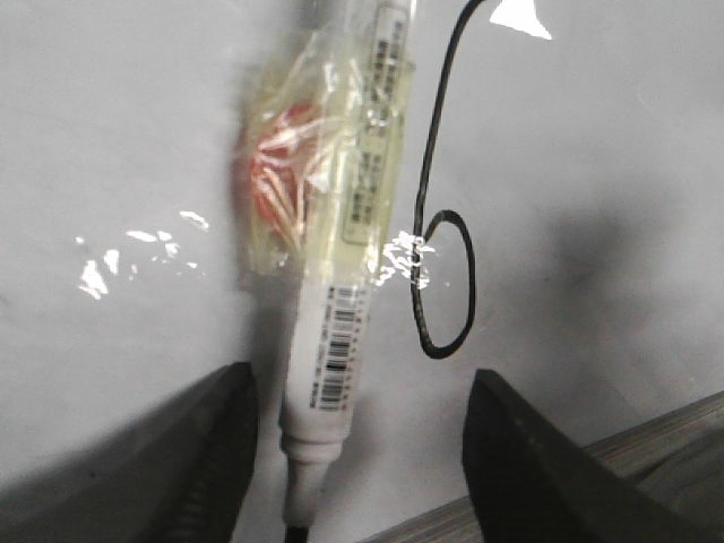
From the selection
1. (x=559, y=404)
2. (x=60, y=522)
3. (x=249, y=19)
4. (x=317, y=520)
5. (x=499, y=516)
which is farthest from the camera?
(x=559, y=404)

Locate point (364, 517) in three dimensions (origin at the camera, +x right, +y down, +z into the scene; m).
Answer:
(0.001, 0.074, 0.154)

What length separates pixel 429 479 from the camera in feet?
0.544

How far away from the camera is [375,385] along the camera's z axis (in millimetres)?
148

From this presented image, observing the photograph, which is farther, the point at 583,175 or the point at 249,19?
the point at 583,175

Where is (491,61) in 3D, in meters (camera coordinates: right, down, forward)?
(0.036, -0.052, 0.156)

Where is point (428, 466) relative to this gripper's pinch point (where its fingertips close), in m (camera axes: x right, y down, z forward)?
(0.020, 0.031, 0.048)

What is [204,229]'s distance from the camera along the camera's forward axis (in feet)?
0.378

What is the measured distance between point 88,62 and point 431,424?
0.126 m

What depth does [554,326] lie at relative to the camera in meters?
0.196

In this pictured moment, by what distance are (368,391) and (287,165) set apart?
68 millimetres

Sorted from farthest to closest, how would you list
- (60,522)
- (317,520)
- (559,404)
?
(559,404) > (317,520) > (60,522)

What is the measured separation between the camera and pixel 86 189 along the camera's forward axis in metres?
0.102

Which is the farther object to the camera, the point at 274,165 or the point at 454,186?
the point at 454,186

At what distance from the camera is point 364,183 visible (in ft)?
0.349

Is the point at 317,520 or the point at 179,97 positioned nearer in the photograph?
the point at 179,97

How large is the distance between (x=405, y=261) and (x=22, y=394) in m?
0.088

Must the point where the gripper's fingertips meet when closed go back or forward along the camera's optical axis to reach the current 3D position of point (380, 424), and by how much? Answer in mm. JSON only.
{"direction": "forward", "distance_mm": 35}

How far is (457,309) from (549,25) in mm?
89

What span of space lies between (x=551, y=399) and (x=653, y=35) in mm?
137

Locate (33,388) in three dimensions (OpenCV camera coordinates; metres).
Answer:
(-0.059, 0.025, 0.101)

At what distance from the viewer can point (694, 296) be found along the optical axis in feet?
0.854

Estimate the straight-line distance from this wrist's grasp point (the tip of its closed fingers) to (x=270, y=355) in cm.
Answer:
2.6

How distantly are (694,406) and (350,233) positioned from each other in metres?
0.256

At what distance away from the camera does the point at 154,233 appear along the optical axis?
11.0cm

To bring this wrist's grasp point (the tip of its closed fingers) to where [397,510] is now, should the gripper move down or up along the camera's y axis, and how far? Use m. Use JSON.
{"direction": "down", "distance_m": 0.042}

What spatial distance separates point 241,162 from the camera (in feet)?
0.388
